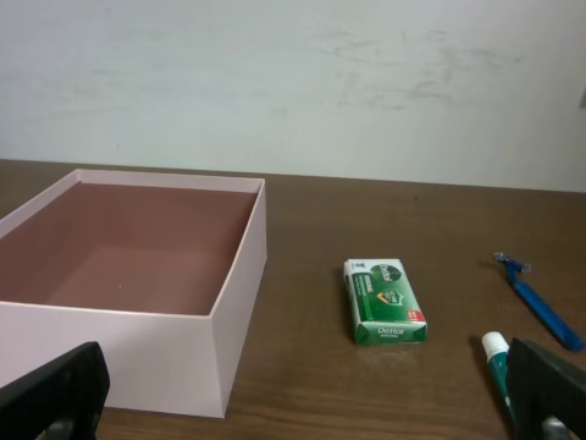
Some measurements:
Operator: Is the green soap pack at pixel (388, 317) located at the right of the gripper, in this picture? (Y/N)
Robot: Y
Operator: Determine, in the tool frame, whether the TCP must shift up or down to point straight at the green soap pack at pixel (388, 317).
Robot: down
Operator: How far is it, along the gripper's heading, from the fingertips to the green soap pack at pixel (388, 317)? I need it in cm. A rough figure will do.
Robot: 18cm
